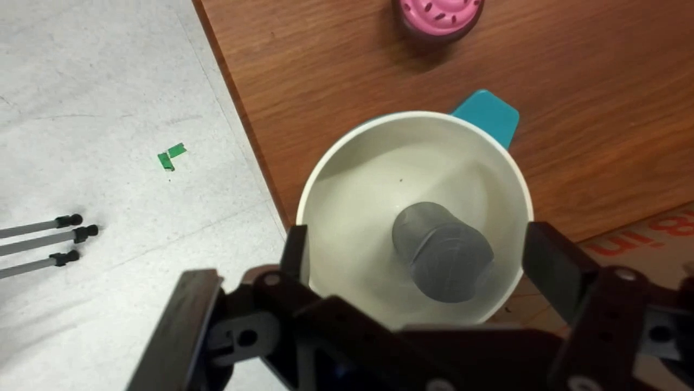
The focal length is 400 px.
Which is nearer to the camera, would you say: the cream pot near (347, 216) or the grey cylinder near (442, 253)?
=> Pretty sure it's the grey cylinder.
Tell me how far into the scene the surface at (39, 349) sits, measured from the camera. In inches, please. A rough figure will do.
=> I'd estimate 41 in.
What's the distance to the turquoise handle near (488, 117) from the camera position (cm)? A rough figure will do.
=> That's 20 cm.
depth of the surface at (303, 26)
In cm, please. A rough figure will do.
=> Looks like 24 cm.
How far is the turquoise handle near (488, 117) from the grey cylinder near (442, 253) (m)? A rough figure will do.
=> Approximately 0.07 m.
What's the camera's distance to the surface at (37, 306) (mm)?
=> Estimated at 1016 mm.
